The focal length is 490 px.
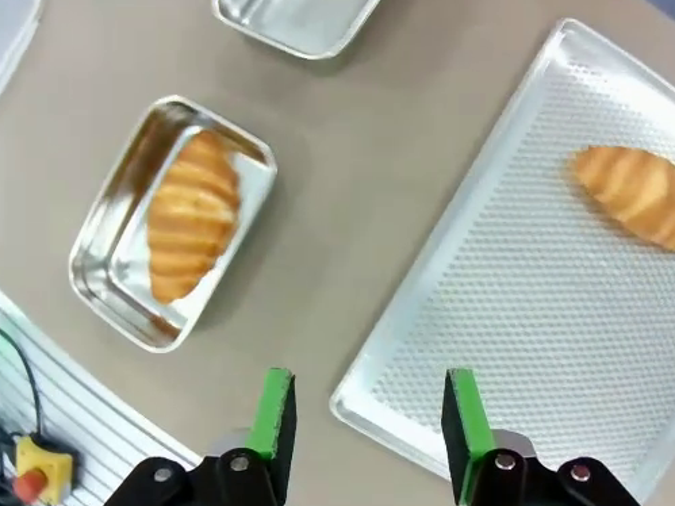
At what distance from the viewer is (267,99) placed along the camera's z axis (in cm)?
41.4

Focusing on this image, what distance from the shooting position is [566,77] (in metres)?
0.38

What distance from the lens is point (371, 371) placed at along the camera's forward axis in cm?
39.7

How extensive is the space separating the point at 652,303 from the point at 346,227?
278mm

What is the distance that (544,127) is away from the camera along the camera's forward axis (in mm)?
383

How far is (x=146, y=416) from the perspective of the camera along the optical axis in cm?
42.4

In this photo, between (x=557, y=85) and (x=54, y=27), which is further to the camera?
(x=54, y=27)

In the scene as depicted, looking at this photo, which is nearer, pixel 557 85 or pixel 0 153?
pixel 557 85

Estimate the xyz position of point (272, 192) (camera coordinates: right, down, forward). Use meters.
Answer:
(-0.055, -0.051, 0.412)

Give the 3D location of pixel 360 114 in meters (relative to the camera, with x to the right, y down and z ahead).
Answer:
(0.019, -0.117, 0.404)

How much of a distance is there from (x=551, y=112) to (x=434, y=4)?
0.14 metres

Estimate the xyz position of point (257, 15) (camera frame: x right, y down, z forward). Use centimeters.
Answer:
(-7.7, -21.9, 41.3)

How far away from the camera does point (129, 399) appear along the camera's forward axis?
0.43 m

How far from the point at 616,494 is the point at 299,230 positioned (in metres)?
0.35

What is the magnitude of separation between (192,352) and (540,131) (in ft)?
1.18

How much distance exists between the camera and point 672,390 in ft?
1.18

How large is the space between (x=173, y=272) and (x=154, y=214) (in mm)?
50

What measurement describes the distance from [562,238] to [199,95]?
1.129 feet

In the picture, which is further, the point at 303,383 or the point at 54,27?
the point at 54,27

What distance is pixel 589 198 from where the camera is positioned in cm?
37.7

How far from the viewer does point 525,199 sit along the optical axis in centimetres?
38.4
